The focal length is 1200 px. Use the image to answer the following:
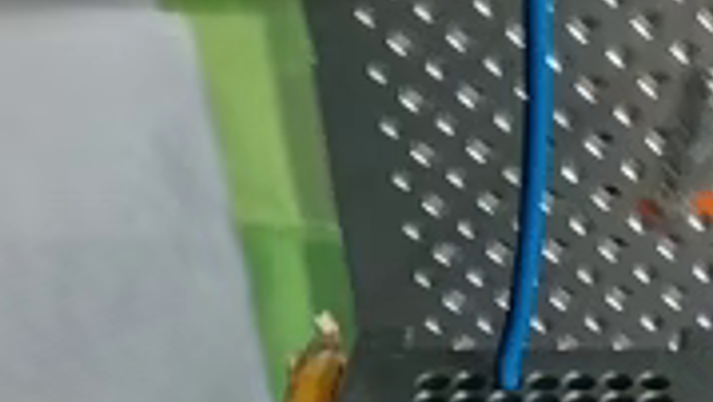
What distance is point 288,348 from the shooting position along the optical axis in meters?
0.468

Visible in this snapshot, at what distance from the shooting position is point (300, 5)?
1.301 ft

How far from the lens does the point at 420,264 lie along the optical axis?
0.428m

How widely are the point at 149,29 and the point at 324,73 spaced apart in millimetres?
63

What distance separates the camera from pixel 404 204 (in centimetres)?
41.9

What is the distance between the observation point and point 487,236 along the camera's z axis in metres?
0.413

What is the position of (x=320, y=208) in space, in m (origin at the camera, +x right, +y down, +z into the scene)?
(-0.013, 0.003, 0.432)

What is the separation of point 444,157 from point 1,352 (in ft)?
0.773

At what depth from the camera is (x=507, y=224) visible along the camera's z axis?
40.8 centimetres

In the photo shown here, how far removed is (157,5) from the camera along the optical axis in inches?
16.41

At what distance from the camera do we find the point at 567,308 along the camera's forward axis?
0.417 m

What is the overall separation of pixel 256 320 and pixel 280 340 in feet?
0.039

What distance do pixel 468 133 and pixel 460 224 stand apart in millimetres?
36

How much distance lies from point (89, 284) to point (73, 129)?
0.071 metres

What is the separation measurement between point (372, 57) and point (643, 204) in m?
0.101

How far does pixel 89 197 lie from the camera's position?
471 mm

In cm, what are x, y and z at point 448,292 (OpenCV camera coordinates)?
(3.3, 3.3, 43.0)

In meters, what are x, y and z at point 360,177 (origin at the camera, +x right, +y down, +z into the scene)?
(0.001, -0.008, 0.420)
